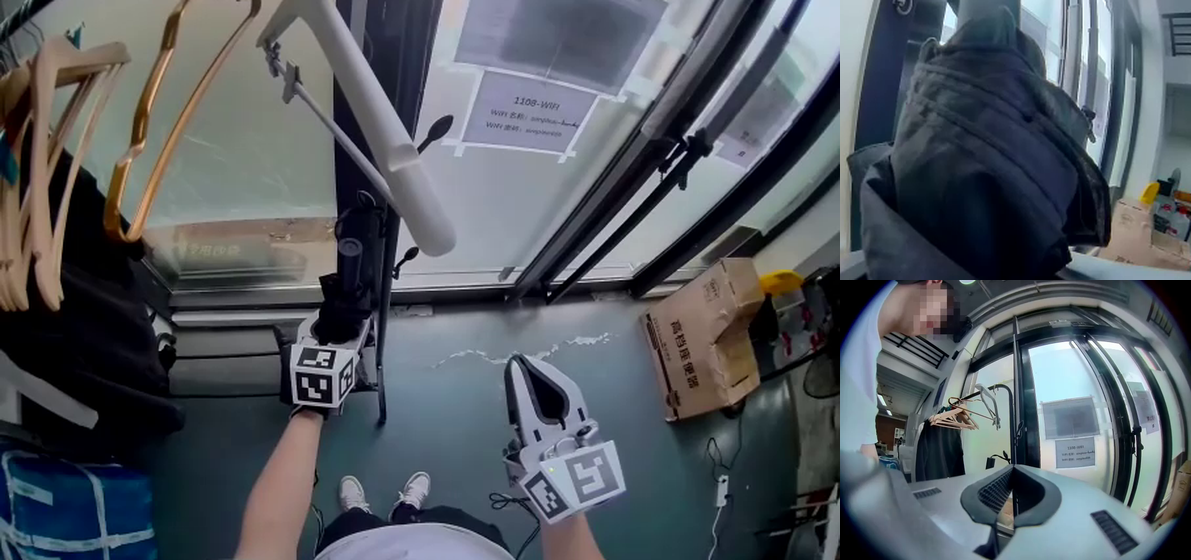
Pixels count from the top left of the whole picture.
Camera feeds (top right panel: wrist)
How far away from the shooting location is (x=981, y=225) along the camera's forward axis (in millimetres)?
68

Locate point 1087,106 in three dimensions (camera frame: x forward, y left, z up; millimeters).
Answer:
(1032, -369, 170)

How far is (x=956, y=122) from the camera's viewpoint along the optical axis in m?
0.075

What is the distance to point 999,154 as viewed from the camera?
0.072 meters

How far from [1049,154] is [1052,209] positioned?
0.022m

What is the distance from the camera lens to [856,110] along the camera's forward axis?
29.7 centimetres

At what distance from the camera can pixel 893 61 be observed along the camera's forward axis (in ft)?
1.029

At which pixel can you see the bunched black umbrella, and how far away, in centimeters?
(981, 211), 6.8 centimeters

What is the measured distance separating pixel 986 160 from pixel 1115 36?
1897 millimetres

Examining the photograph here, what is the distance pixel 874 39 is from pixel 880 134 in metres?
0.189

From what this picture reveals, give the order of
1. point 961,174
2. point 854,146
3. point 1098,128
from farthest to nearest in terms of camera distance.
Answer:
1. point 1098,128
2. point 854,146
3. point 961,174

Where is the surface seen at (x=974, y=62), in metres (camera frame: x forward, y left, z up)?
(0.084, 0.017, 0.035)

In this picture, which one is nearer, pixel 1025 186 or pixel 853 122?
pixel 1025 186

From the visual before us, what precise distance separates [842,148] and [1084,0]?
4.377ft

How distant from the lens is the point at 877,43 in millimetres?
283

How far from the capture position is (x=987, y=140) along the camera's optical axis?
0.073m

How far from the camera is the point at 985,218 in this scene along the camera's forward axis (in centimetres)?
6.8

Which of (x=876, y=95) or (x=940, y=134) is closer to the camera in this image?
(x=940, y=134)
